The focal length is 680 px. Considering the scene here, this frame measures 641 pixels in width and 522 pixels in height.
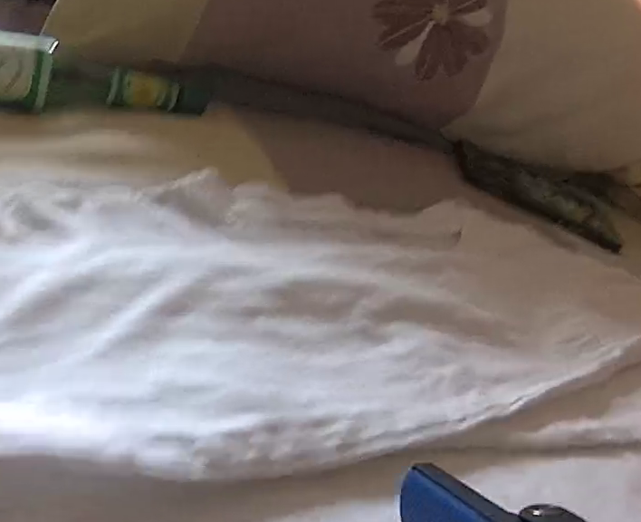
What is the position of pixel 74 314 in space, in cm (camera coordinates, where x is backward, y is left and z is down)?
(-24.2, 9.2, 2.0)

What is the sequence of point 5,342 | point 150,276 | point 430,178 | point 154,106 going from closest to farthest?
1. point 5,342
2. point 150,276
3. point 154,106
4. point 430,178

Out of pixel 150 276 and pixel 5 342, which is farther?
pixel 150 276

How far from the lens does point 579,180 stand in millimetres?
657

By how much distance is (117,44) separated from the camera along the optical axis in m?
0.454

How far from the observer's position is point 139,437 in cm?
20.3

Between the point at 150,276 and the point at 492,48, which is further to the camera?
the point at 492,48

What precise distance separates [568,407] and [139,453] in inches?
8.00

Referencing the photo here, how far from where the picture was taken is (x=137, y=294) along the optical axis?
26.4cm

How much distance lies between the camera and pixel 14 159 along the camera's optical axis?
0.336 meters

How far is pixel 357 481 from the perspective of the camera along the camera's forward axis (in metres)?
0.224

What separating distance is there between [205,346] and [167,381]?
2.8 centimetres

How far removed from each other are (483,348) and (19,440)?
0.715ft

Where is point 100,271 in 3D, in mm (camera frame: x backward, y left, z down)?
(-267, 90, 4)

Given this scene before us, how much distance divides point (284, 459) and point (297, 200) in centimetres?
19.5

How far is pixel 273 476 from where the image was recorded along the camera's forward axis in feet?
0.698

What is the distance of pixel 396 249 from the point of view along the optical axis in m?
0.365

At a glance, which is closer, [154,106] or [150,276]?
[150,276]

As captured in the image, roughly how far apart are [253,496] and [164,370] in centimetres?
5.7

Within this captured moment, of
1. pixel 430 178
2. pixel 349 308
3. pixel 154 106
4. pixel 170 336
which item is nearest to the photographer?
pixel 170 336

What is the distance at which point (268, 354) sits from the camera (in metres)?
0.261

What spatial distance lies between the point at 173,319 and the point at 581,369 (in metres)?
0.208

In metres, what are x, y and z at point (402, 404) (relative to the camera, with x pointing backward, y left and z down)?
(-0.262, -0.033, 0.056)
